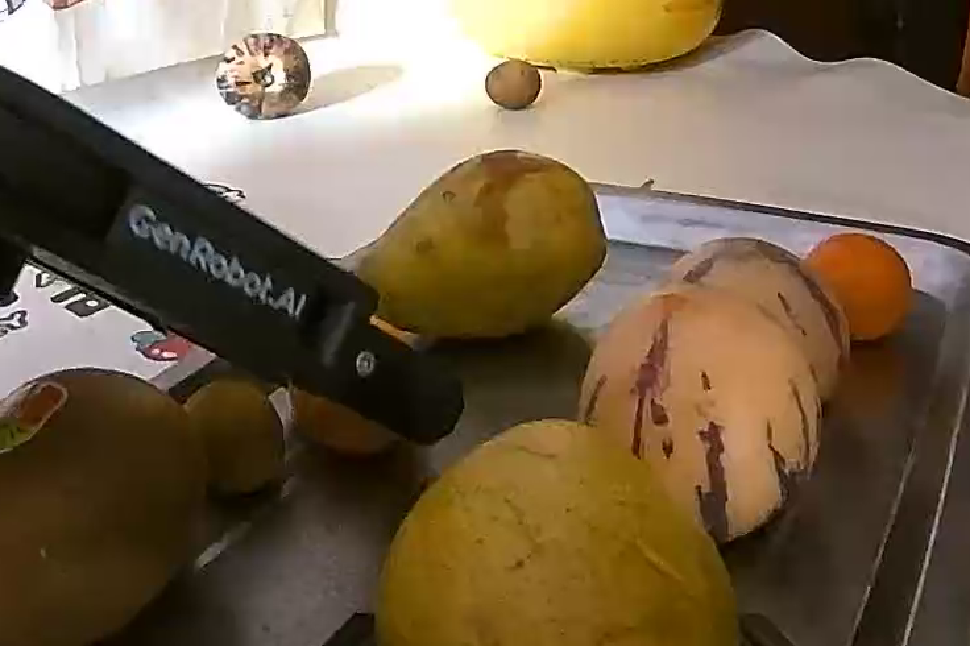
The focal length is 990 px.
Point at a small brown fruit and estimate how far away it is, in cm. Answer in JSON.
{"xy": [241, 435], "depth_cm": 21.8}
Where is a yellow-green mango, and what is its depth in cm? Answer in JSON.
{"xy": [562, 640], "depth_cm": 10.8}
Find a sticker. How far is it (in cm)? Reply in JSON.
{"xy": [20, 417], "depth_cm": 16.4}
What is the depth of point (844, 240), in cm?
27.7
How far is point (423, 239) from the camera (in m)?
0.267
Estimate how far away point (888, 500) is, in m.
0.212
